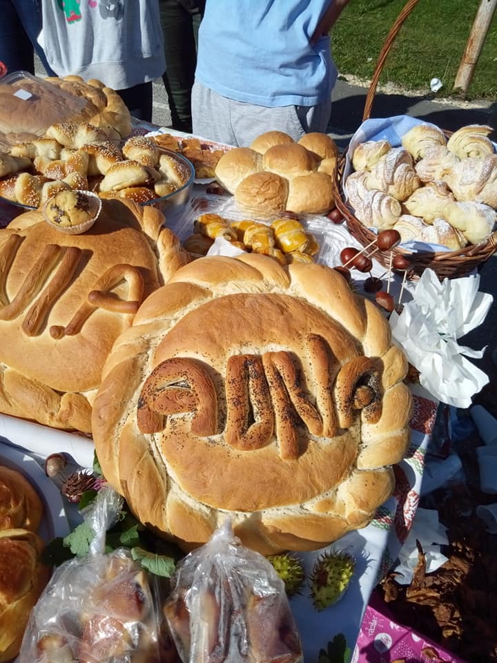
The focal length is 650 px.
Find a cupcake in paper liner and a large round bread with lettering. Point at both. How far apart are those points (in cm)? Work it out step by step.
Cupcake in paper liner: at (72, 210), depth ~ 69.9 cm
Large round bread with lettering: at (252, 405), depth ~ 60.4 cm
Offset in the image plane ~ 27.8 cm
Depth offset = 69.9 - 60.4 = 9.5 cm
Straight-line distance = sqrt(offset in the image plane**2 + depth offset**2) = sqrt(27.8**2 + 9.5**2) = 29.4 cm
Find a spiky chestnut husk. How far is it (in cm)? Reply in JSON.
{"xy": [330, 578], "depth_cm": 61.5}
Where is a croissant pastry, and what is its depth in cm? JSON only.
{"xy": [429, 232], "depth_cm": 89.1}
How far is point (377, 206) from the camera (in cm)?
89.9
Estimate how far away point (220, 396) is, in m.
0.608
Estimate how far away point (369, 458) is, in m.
0.626
